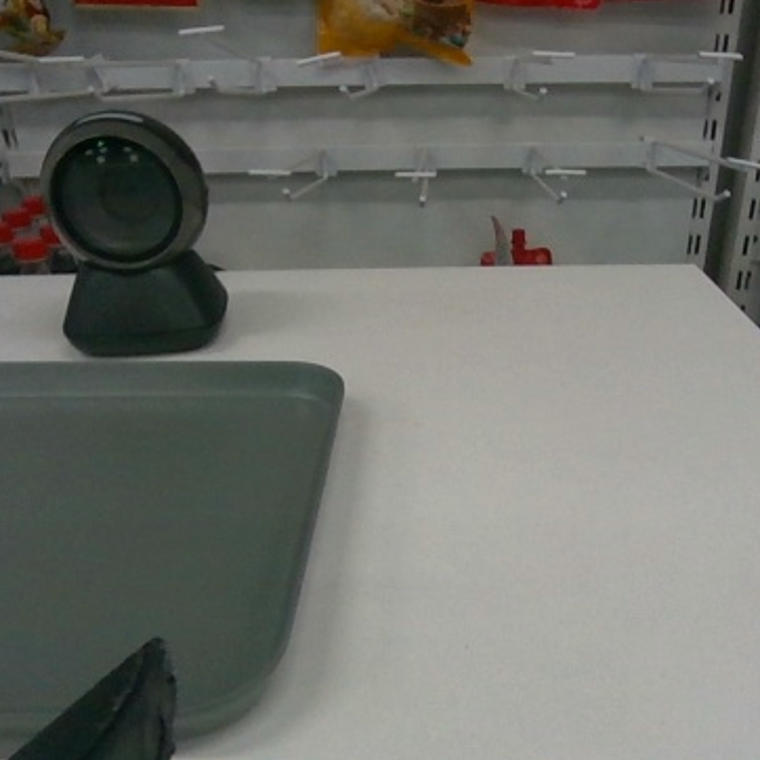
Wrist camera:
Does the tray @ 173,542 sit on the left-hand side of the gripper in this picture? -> Yes
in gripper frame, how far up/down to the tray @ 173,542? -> It's 0.131 meters down in the gripper's frame.
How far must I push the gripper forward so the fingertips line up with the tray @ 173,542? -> Close to 0.210 meters.
